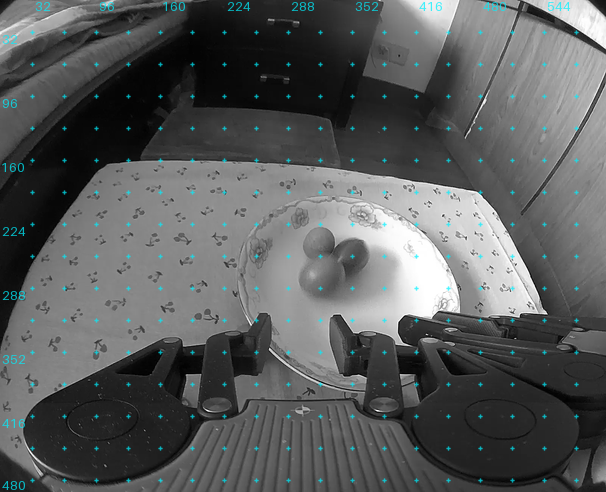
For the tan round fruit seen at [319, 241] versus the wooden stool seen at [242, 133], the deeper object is the wooden stool.
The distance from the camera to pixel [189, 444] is 5 cm.
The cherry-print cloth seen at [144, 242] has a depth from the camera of 24 cm.
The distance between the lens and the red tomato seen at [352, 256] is 23 cm.
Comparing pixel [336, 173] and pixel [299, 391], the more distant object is pixel [336, 173].
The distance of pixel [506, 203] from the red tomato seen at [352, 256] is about 80 cm.
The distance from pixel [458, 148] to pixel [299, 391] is 112 cm.
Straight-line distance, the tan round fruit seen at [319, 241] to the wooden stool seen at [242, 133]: 24 cm.
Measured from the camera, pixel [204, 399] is 6 cm away.
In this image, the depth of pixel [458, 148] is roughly 95 cm.
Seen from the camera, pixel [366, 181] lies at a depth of 34 cm.
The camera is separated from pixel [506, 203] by 72 cm.
